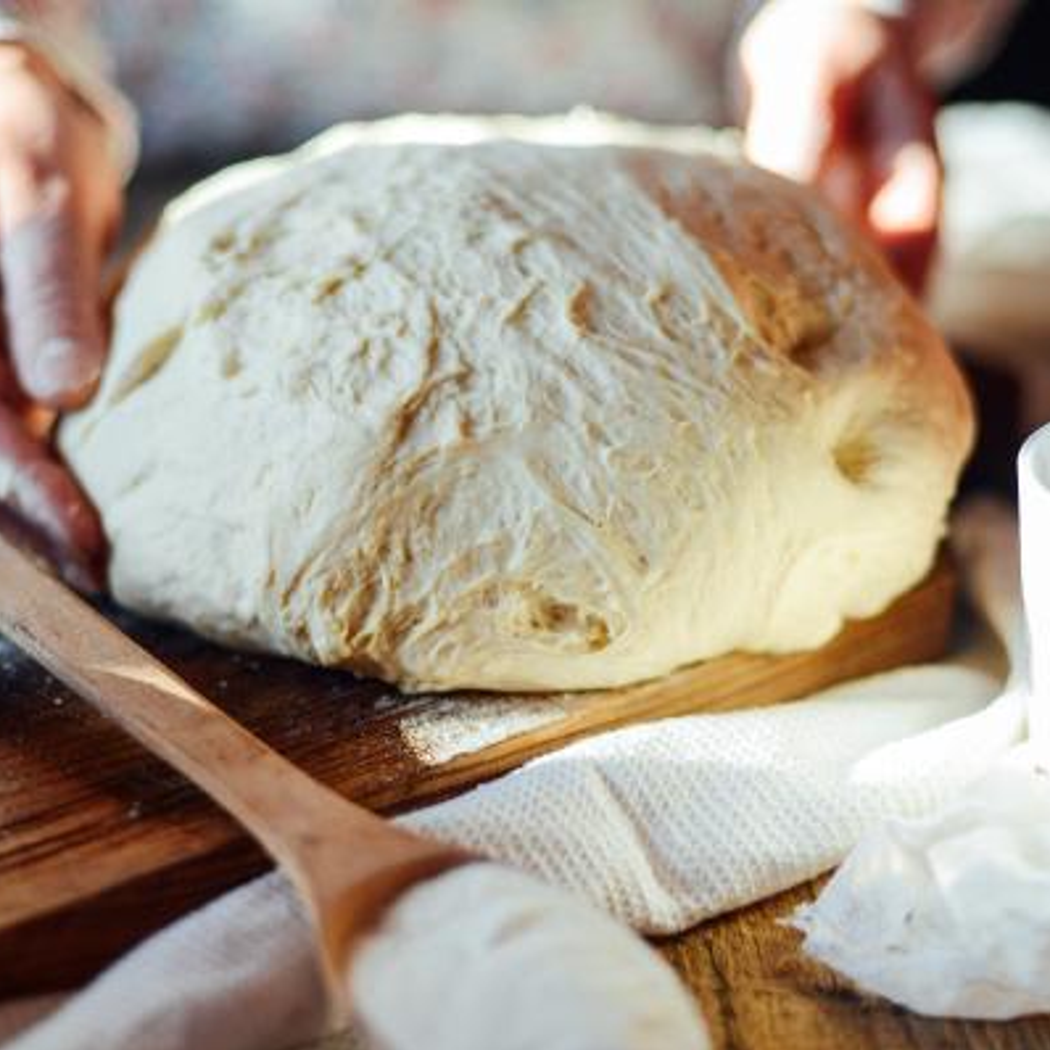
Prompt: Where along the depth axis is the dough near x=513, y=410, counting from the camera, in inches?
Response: I'd say 27.4 inches.

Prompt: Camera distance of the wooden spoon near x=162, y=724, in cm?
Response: About 64.0 centimeters.

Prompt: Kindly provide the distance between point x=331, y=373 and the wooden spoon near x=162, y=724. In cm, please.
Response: Looks like 11.6 centimeters.

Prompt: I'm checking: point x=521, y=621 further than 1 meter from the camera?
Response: No

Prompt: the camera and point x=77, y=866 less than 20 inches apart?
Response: No

